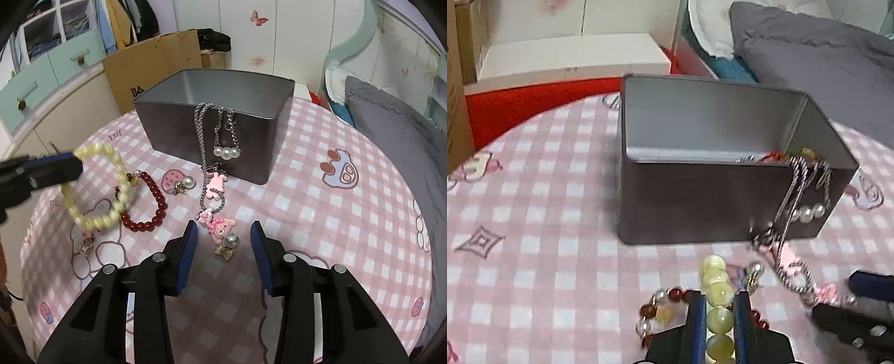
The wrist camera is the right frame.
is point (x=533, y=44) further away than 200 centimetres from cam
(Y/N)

N

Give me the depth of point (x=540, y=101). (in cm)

I'd estimate 104.8 centimetres.

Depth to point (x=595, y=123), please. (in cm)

Roughly 30.8 centimetres.

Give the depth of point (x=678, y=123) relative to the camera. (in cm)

Approximately 27.4 centimetres.

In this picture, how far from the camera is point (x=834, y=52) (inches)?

I'd estimate 45.3 inches.

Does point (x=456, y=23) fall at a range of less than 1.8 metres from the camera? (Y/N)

Y

